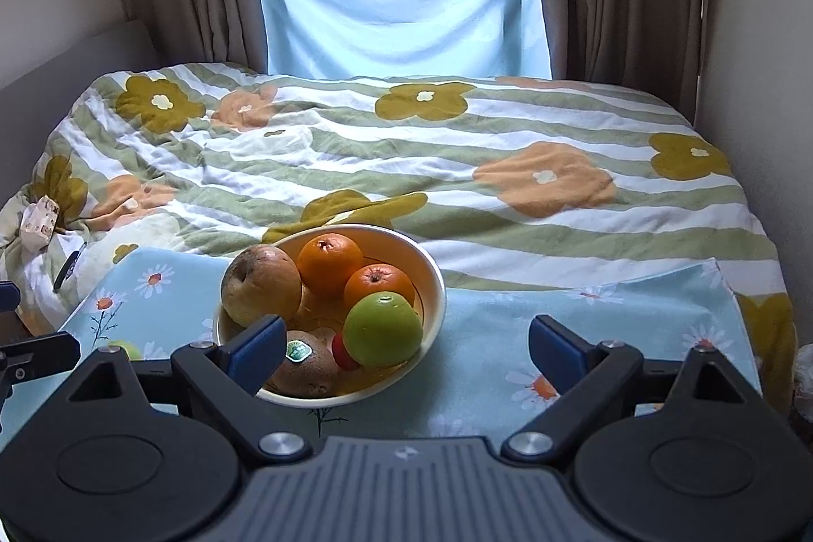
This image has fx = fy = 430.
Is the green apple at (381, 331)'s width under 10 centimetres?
Yes.
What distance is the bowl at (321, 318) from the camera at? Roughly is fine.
Around 37 centimetres.
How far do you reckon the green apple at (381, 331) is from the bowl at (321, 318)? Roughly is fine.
The distance is about 10 centimetres.
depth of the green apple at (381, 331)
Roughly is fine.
I'd estimate 28 centimetres.
